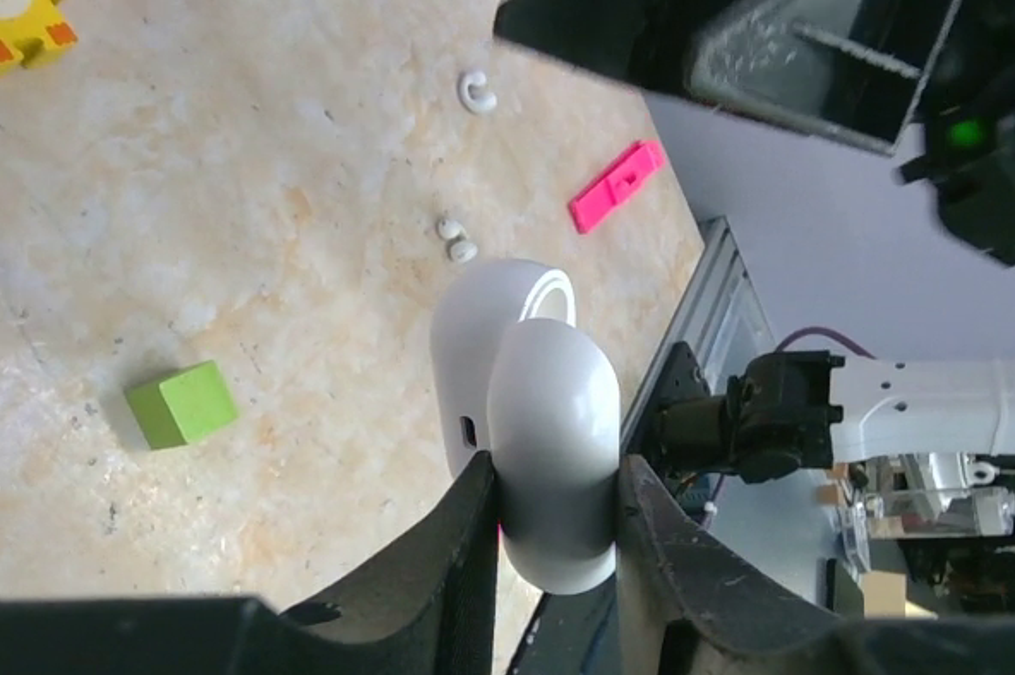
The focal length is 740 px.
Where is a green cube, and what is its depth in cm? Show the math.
Location: (182, 403)
Opposite edges: (171, 375), (194, 442)
Span in the image = sqrt((194 - 171)^2 + (442 - 375)^2) = 71 px
Real span: about 2.6 cm
Distance from the camera = focal length * real span / span in the image = 740 * 2.6 / 71 = 27.1 cm
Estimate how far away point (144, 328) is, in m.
0.29
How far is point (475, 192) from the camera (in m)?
0.48
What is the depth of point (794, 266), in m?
0.83
